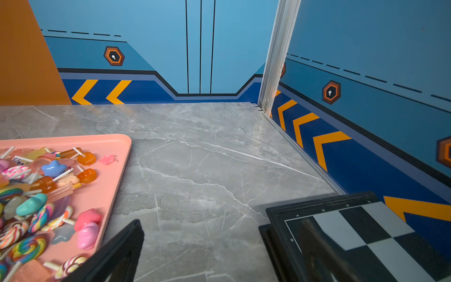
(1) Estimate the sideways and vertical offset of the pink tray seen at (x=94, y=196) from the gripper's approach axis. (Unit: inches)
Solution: left 7 inches / down 3 inches
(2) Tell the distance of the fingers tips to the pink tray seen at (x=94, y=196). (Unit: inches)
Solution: 8 inches
